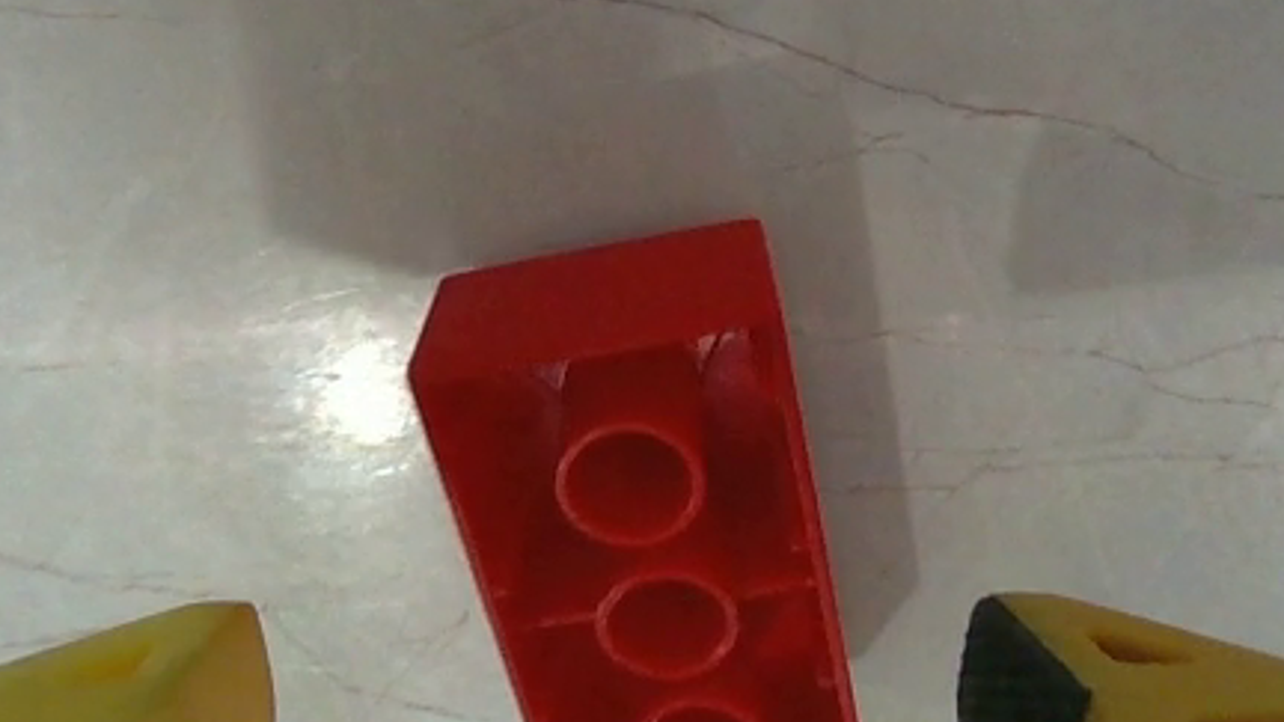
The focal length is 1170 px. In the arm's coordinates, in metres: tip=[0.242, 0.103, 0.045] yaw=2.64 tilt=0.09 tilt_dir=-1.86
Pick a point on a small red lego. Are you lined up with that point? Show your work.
Small red lego: at (601, 390)
Where the gripper would land: (618, 557)
Error right in the picture: about -0.001 m
Error up in the picture: about 0.015 m
Picture right, in the arm's axes = (cos(yaw), sin(yaw)) = (cos(2.64), sin(2.64)) = (-0.877, 0.481)
Picture up, in the arm's axes = (-sin(yaw), cos(yaw)) = (-0.481, -0.877)
Move = error right * picture right + error up * picture up = -0.001 * (-0.877, 0.481) + 0.015 * (-0.481, -0.877) = (-0.006, -0.014) m
Goal = tip + move = (0.242, 0.103) + (-0.006, -0.014) = (0.236, 0.089) m
Distance to move = sqrt((-0.006)^2 + (-0.014)^2) = 0.015 m
Lined up (within 0.02 m)? 0.015 < 0.02, so yes
